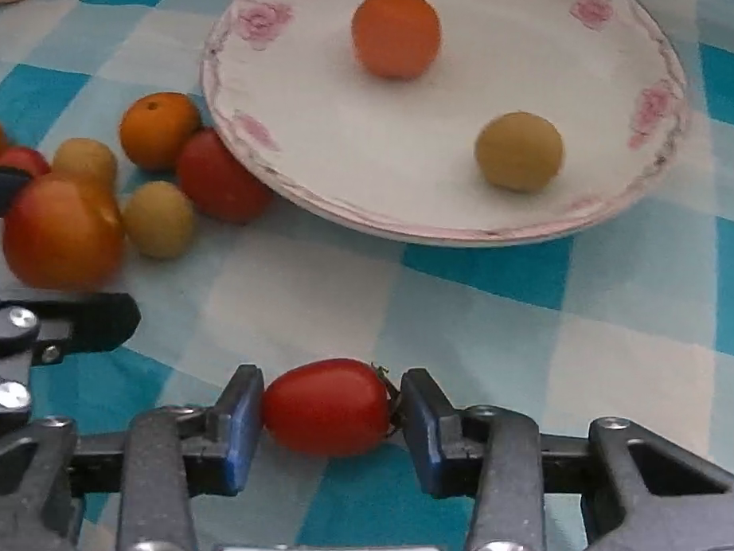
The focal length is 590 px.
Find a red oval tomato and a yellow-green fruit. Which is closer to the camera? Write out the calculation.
Red oval tomato: pixel (327, 408), depth ≈ 12.9 cm
Yellow-green fruit: pixel (517, 149), depth ≈ 18.2 cm
Compare the depths: 12.9 < 18.2
Answer: red oval tomato
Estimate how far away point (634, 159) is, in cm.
18.0
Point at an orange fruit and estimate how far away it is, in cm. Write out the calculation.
Position in the image: (159, 123)
Endpoints: (133, 163), (180, 93)
Size in pixels = sqrt((180 - 133)^2 + (163 - 93)^2) = 84 px
Physical size ≈ 3.2 cm
Depth = focal length * physical size / size in pixels = 590 * 3.2 / 84 = 22.5 cm
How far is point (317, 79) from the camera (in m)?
0.233
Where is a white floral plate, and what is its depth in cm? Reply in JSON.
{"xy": [540, 34], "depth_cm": 23.6}
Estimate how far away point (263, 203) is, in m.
0.198
